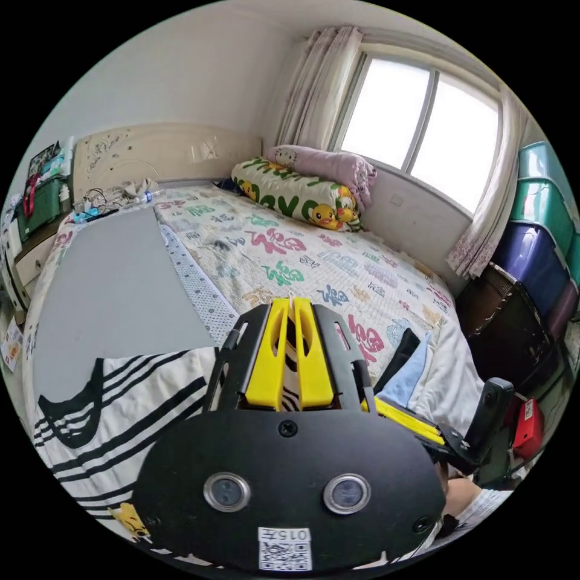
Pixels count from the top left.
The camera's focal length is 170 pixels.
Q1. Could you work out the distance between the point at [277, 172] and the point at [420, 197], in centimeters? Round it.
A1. Straight line: 142 cm.

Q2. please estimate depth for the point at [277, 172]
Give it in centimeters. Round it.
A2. The camera is 132 cm from the point at [277, 172].

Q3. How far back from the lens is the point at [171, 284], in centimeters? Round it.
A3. 43 cm.

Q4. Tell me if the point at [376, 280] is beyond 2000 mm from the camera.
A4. No

